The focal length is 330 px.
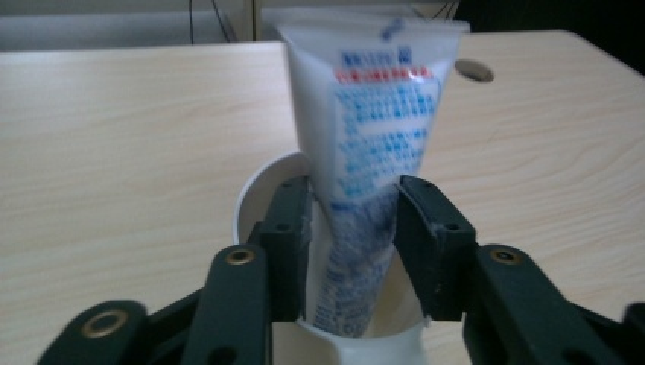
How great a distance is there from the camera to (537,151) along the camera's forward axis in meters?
0.30

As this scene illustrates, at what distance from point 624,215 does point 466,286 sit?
0.28 metres

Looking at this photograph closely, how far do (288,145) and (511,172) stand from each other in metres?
0.19

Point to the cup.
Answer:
(253,189)

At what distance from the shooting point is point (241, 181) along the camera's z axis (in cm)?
23.8

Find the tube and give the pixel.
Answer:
[373,152]

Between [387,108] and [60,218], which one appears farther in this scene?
[60,218]

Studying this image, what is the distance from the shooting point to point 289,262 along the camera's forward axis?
0.245 feet

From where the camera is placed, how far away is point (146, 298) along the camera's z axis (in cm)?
17.9

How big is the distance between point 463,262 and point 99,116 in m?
0.29

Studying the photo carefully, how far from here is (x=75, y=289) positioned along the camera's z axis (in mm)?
178

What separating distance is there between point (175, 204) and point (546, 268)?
25.5cm

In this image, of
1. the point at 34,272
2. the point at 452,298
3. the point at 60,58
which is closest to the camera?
the point at 452,298

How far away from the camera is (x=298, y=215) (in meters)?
0.08

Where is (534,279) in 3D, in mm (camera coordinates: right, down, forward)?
(41, 18, 63)

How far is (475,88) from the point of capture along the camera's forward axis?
359mm

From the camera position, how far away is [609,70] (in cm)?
43.0

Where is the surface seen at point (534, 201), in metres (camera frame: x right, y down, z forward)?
(0.169, 0.015, 0.262)

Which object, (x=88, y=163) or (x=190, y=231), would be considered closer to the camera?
(x=190, y=231)
